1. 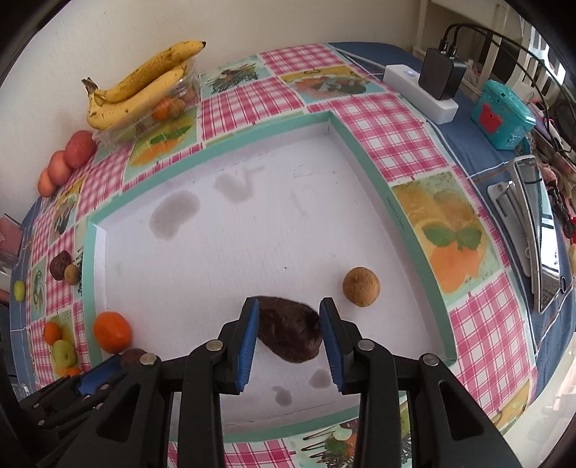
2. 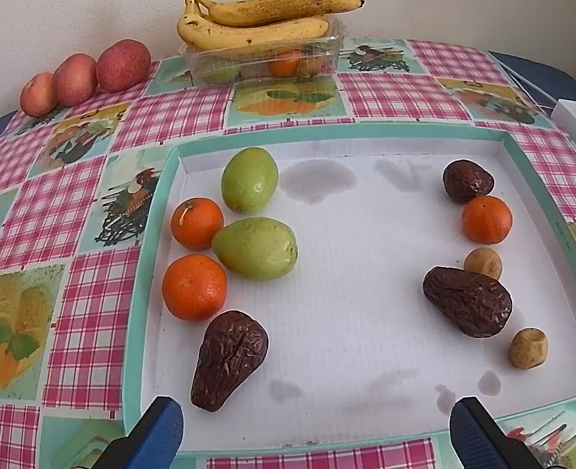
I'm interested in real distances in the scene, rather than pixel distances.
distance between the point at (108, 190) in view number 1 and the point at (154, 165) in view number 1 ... 9.0 cm
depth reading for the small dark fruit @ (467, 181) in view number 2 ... 23.8 cm
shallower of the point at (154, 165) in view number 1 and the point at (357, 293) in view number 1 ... the point at (357, 293) in view number 1
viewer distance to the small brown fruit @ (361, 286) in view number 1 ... 13.1 cm
